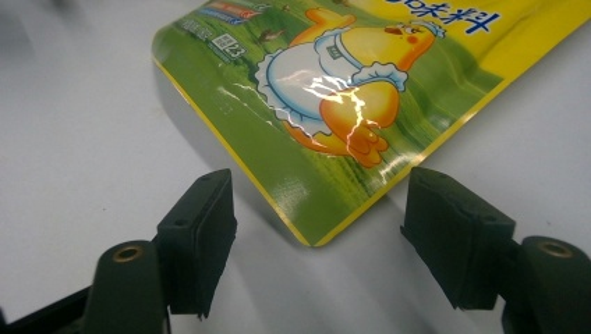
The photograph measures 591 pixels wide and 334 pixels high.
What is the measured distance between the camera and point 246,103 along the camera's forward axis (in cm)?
11.2

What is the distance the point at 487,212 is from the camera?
0.212 ft

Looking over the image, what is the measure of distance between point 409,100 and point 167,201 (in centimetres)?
10.0

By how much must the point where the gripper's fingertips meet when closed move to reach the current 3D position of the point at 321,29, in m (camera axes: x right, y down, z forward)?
(0.002, -0.063, 0.013)

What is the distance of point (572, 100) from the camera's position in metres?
0.125

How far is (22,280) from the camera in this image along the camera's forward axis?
0.110 meters

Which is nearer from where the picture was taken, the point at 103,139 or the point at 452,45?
the point at 452,45

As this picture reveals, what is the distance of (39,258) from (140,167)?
0.048m

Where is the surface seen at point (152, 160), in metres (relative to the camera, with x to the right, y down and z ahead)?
(-0.062, -0.003, 0.131)

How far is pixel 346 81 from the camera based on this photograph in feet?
0.367

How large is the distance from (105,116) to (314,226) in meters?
0.118

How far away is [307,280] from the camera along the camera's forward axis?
0.101 metres

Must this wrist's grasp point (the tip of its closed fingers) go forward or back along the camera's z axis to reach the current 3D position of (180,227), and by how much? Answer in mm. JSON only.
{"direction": "back", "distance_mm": 49}

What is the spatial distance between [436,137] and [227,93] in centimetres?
7.9

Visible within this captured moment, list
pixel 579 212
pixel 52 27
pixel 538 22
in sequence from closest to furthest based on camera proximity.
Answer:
pixel 579 212
pixel 538 22
pixel 52 27

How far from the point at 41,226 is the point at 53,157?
3.4 cm

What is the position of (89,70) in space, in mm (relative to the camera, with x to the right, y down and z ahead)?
(-112, -53, 165)

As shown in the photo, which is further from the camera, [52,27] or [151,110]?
[52,27]

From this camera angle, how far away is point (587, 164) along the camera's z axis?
0.111m

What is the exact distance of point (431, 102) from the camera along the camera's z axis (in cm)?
11.2

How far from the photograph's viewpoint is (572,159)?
0.369 ft

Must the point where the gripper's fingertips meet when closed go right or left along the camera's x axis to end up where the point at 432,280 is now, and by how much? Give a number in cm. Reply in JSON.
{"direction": "right", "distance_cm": 3.6}

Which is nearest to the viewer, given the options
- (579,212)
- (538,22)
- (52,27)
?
(579,212)

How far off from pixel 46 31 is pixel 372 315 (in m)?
0.240

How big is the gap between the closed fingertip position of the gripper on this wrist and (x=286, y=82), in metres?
0.040

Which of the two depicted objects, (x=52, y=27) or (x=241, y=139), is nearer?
(x=241, y=139)

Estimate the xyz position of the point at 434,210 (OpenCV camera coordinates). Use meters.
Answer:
(0.035, 0.011, 0.076)
